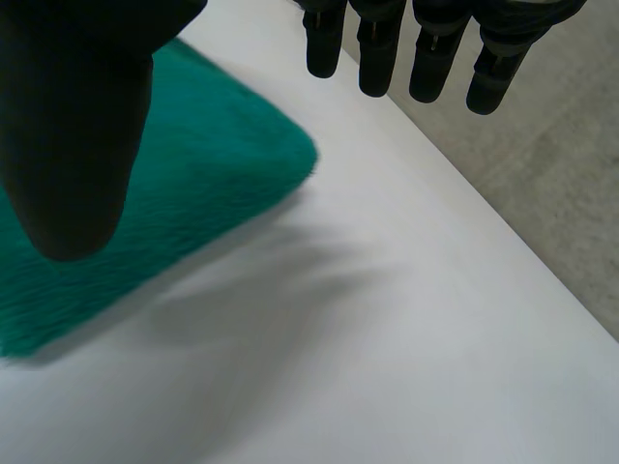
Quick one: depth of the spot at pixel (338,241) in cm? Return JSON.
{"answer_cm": 28.4}

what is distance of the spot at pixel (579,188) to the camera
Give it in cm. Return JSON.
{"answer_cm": 51.5}

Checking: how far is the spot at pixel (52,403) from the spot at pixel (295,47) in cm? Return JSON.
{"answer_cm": 56.7}

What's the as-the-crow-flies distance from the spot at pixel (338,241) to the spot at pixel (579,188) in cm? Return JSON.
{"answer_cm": 42.4}

